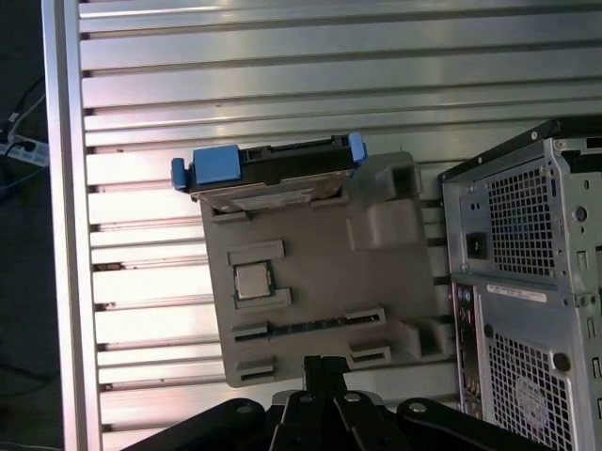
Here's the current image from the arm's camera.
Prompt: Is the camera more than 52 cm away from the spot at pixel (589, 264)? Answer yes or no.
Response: no

